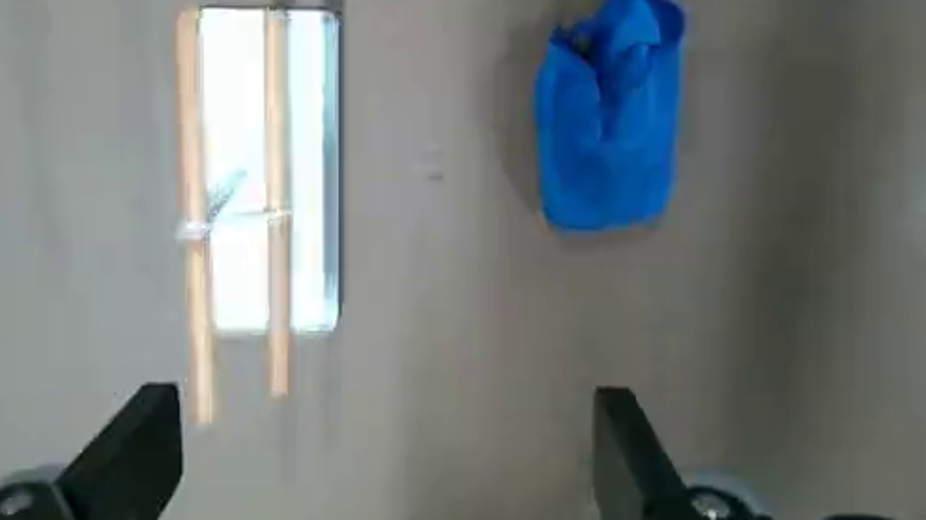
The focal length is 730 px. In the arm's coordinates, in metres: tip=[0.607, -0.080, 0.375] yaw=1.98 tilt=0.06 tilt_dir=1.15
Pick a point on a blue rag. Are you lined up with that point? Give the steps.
Blue rag: pixel (607, 86)
Spot straight below the gripper: (405, 143)
Offset right in the image ≈ 0.141 m
Offset up in the image ≈ 0.043 m
Image right, in the arm's axes = (cos(yaw), sin(yaw)) = (cos(1.98), sin(1.98)) = (-0.398, 0.917)
Image up, in the arm's axes = (-sin(yaw), cos(yaw)) = (-0.917, -0.398)
Move = offset right * image right + offset up * image up = 0.141 * (-0.398, 0.917) + 0.043 * (-0.917, -0.398) = (-0.096, 0.112) m
Goal = tip + move = (0.607, -0.080) + (-0.096, 0.112) = (0.511, 0.032) m
Distance to move = sqrt((-0.096)^2 + 0.112^2) = 0.148 m
Lined up (within 0.02 m)? 0.148 >= 0.02, so no
